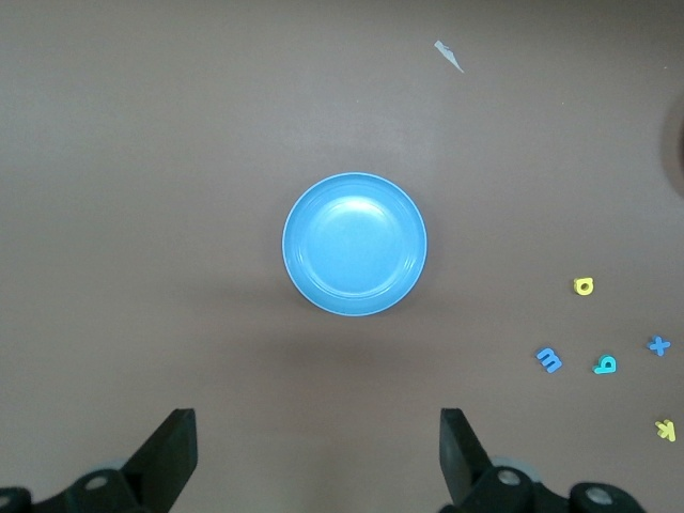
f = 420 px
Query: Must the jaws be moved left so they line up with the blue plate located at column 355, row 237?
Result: no
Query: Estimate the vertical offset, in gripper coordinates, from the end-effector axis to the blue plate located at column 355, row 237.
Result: 58 mm up
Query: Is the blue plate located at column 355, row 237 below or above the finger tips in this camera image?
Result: above
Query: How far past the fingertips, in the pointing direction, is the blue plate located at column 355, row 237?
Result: 421 mm
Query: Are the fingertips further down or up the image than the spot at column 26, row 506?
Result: up
